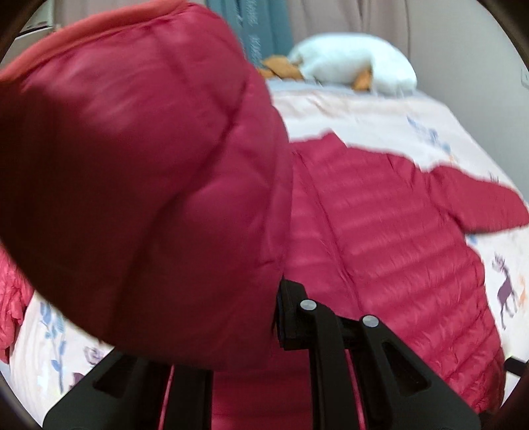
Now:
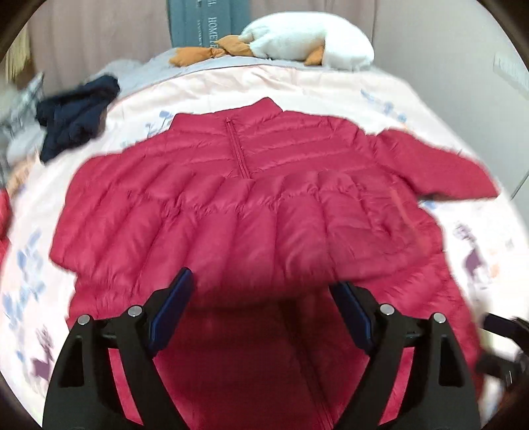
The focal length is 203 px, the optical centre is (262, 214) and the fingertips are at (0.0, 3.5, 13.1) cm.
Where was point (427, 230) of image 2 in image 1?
[472, 265]
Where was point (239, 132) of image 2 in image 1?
[309, 167]
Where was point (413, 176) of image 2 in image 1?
[461, 213]
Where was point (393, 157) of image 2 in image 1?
[445, 196]
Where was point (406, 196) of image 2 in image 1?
[456, 234]
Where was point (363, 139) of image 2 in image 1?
[419, 177]
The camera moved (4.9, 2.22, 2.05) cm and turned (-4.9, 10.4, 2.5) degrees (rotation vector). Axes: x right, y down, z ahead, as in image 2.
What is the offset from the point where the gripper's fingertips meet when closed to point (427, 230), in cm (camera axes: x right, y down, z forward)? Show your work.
Match in image 1: (472, 265)
Lens distortion: too large to triangulate
Depth by eye ~ 17.1 cm
Right of the camera ~ 18.6 cm
Down from the camera ~ 1.8 cm
From the fingertips = (right, down, depth) - fingertips = (18.6, 1.8, 17.1) - (0.0, 3.5, 13.1) = (18.6, -1.7, 4.0) cm
Between the fingers? no
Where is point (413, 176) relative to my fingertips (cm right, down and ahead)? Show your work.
Match in image 1: (461, 213)
Lens distortion: too large to triangulate
Depth by eye ~ 22.6 cm
Right of the camera ~ 21.4 cm
Down from the camera ~ -5.4 cm
From the fingertips = (right, down, depth) - fingertips = (21.4, -5.4, 22.6) - (0.0, 3.5, 13.1) = (21.4, -8.9, 9.5) cm
Between the fingers? no
